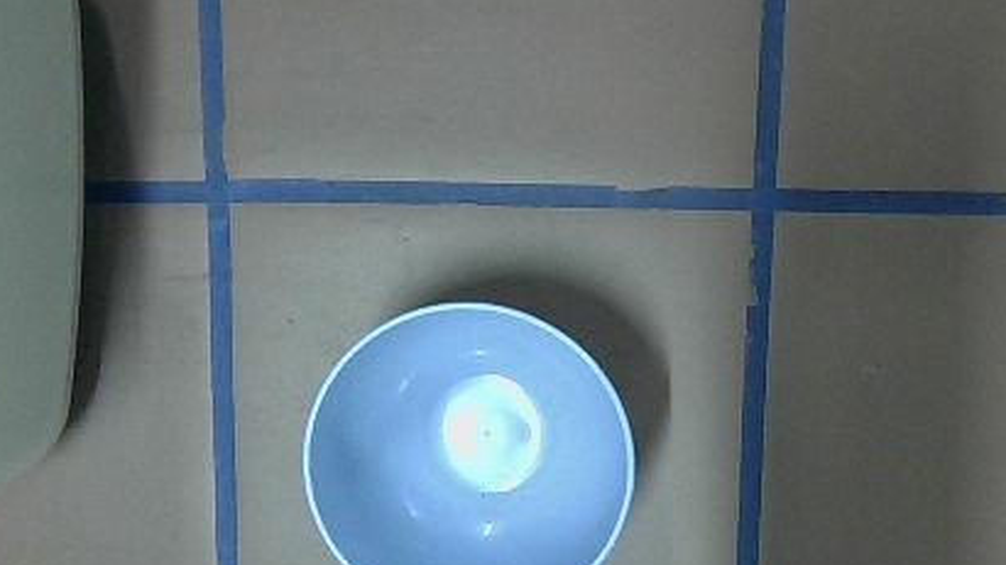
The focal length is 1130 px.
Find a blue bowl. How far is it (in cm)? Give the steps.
Pixel: (466, 461)
Endpoints: (304, 463), (632, 463)
Size in pixels = 632 − 304 = 328 px
Physical size ≈ 13.3 cm
Distance from the camera = focal length × physical size ÷ size in pixels = 1130 × 13.3 ÷ 328 = 45.8 cm
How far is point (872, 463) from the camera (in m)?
0.489
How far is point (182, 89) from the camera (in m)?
0.477
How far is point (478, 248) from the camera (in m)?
0.483
